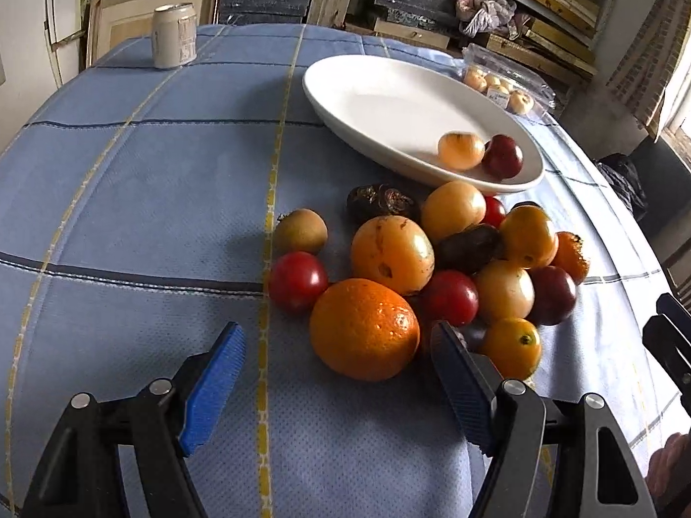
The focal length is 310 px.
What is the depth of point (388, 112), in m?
0.297
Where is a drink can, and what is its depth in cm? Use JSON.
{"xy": [174, 35], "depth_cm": 27.6}
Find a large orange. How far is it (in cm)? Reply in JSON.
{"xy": [365, 329], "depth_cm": 11.0}
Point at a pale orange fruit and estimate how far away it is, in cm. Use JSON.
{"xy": [461, 150], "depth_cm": 22.0}
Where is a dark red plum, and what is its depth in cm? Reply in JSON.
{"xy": [503, 155], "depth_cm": 22.9}
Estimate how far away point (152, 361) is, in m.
0.121
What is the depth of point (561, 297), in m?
0.158
